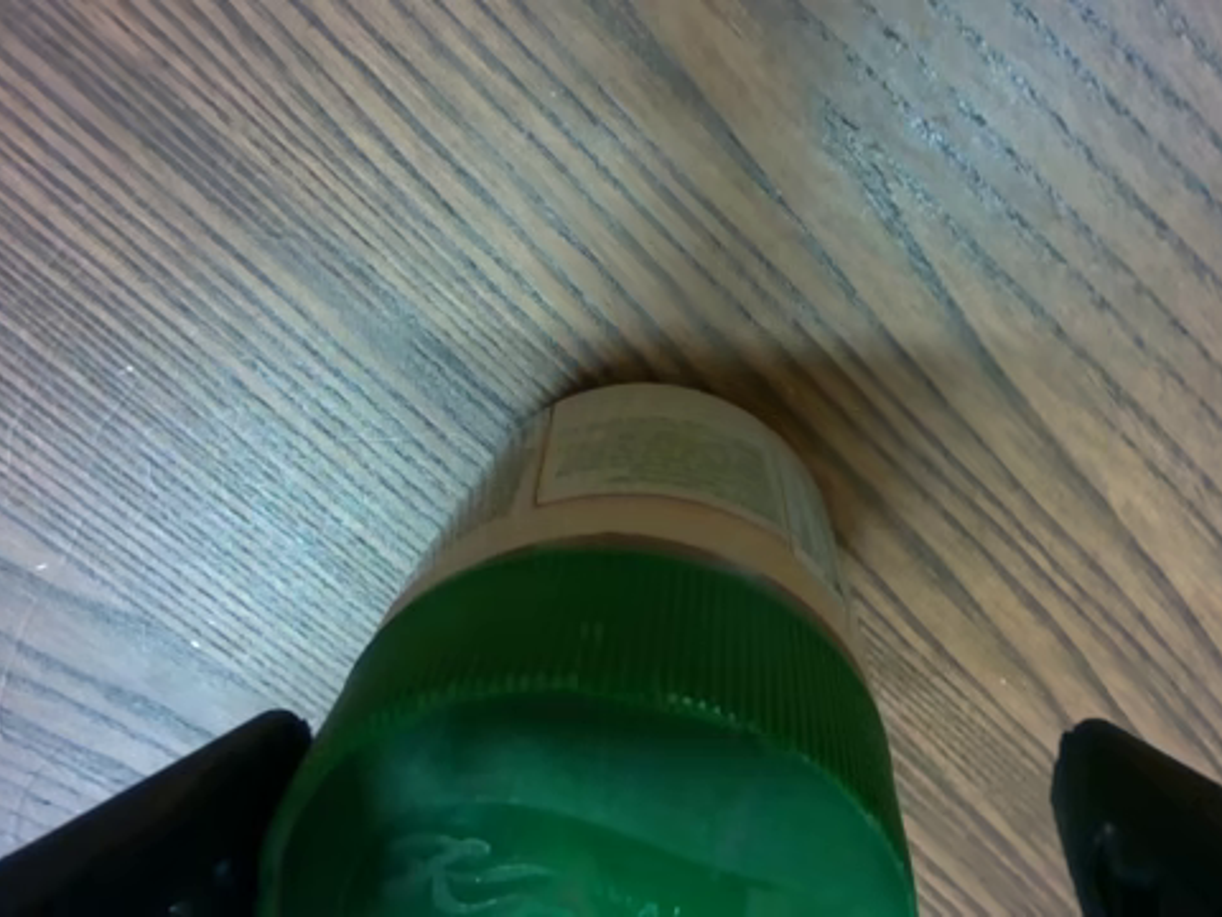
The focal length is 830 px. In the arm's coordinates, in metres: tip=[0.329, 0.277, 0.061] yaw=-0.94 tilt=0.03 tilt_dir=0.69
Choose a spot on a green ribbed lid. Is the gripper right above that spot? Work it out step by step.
Green ribbed lid: at (614, 739)
Spot straight below the gripper: (690, 758)
Offset right in the image: about -0.006 m
Offset up in the image: about 0.018 m
Image right, in the arm's axes = (cos(yaw), sin(yaw)) = (cos(-0.94), sin(-0.94)) = (0.590, -0.808)
Image up, in the arm's axes = (-sin(yaw), cos(yaw)) = (0.808, 0.590)
Move = offset right * image right + offset up * image up = -0.006 * (0.590, -0.808) + 0.018 * (0.808, 0.590) = (0.011, 0.015) m
Goal = tip + move = (0.329, 0.277) + (0.011, 0.015) = (0.340, 0.292) m
Distance to move = sqrt(0.011^2 + 0.015^2) = 0.019 m
Lined up (within 0.02 m)? 0.019 < 0.02, so yes
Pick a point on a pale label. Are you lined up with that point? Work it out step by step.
Pale label: at (663, 459)
Spot straight below the gripper: (690, 758)
Offset right in the image: about -0.004 m
Offset up in the image: about 0.024 m
Image right, in the arm's axes = (cos(yaw), sin(yaw)) = (cos(-0.94), sin(-0.94)) = (0.590, -0.808)
Image up, in the arm's axes = (-sin(yaw), cos(yaw)) = (0.808, 0.590)
Move = offset right * image right + offset up * image up = -0.004 * (0.590, -0.808) + 0.024 * (0.808, 0.590) = (0.017, 0.017) m
Goal = tip + move = (0.329, 0.277) + (0.017, 0.017) = (0.346, 0.294) m
Distance to move = sqrt(0.017^2 + 0.017^2) = 0.024 m
Lined up (within 0.02 m)? 0.024 >= 0.02, so no
